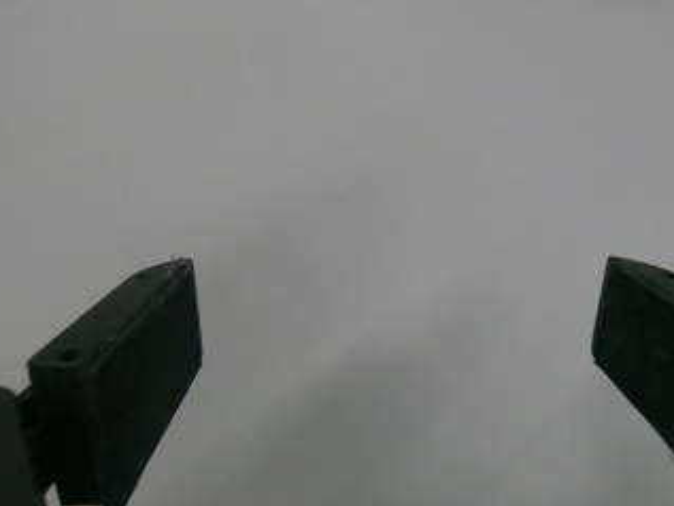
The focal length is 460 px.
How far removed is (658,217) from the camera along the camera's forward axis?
0.164 meters

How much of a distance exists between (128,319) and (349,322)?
0.087m

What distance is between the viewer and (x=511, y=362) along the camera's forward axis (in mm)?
139

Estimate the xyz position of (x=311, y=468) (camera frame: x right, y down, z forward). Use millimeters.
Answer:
(-7, 60, 128)

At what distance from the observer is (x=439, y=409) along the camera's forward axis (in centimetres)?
13.4

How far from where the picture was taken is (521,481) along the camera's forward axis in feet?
0.397

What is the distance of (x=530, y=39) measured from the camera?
231 mm

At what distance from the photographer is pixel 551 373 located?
136 millimetres

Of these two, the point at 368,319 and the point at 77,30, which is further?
the point at 77,30

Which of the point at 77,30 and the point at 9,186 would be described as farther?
the point at 77,30

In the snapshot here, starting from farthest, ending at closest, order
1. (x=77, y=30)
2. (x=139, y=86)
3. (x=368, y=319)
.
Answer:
(x=77, y=30), (x=139, y=86), (x=368, y=319)

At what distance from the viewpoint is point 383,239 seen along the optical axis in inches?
6.67

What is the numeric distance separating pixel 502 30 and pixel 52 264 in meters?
0.237

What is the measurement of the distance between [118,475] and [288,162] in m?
0.146

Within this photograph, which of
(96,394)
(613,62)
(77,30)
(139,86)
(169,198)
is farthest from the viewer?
(77,30)

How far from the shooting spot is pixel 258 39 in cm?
25.1

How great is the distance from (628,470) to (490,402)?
0.038 m

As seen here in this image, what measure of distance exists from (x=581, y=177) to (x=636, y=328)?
0.122m

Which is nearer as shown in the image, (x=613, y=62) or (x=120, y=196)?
(x=120, y=196)

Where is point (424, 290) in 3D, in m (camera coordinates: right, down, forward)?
(0.030, 0.013, 0.156)

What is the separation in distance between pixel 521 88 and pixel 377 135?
7.3 centimetres

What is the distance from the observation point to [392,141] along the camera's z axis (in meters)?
0.198

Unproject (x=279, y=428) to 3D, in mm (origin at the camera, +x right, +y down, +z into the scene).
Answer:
(-17, 51, 135)
